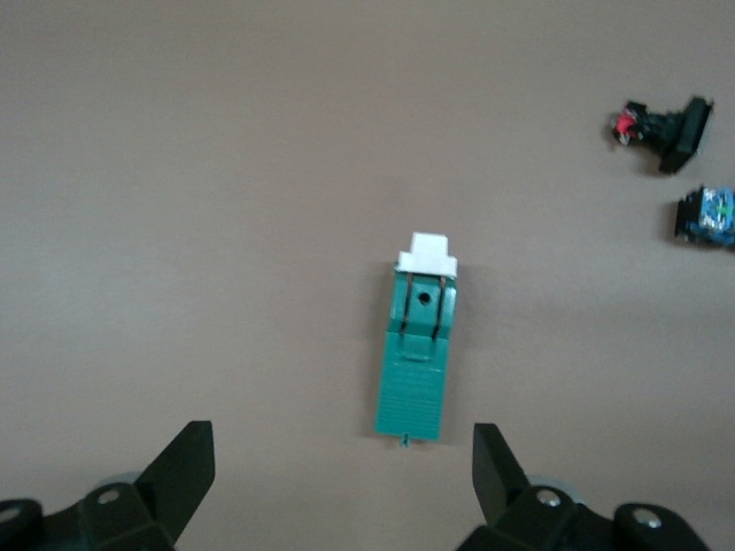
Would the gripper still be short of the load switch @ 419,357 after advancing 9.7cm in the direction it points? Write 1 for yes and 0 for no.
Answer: 1
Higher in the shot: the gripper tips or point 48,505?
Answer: the gripper tips
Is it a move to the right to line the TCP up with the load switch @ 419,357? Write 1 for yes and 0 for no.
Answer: 1
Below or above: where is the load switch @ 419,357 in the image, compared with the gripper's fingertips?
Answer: above
